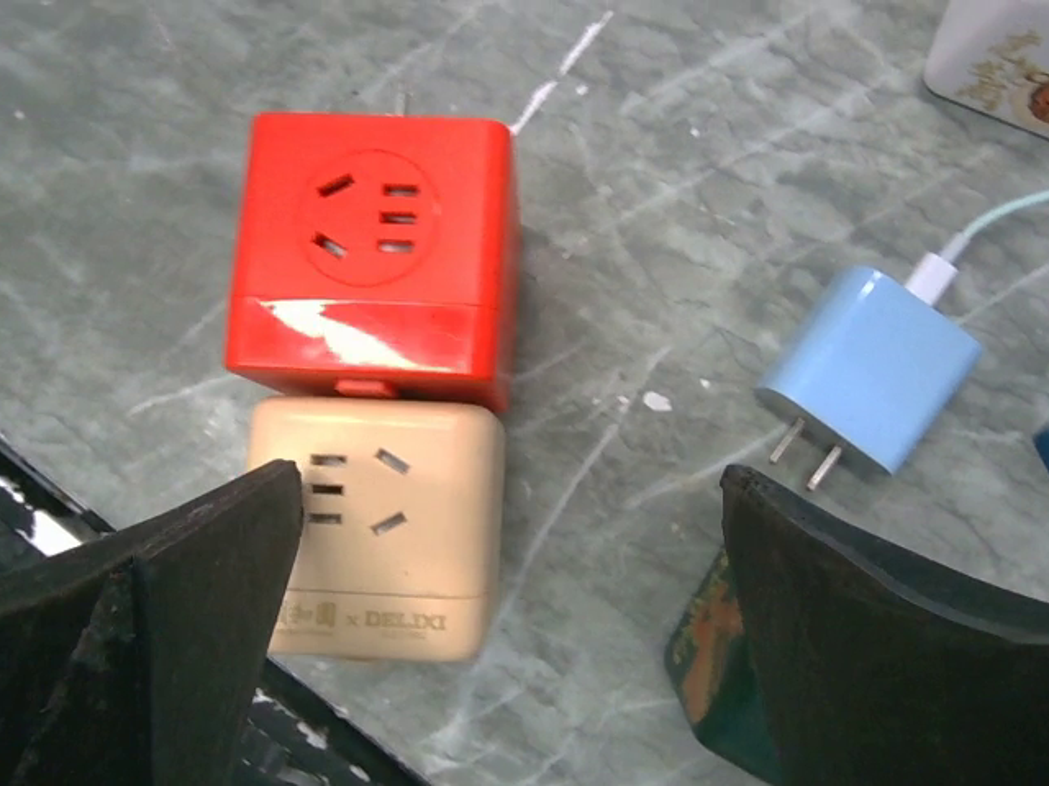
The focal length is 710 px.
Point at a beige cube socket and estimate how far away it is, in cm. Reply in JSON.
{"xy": [399, 459], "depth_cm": 15.7}
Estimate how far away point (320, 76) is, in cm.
21.6
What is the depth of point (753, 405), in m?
0.214
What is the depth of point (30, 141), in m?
0.218
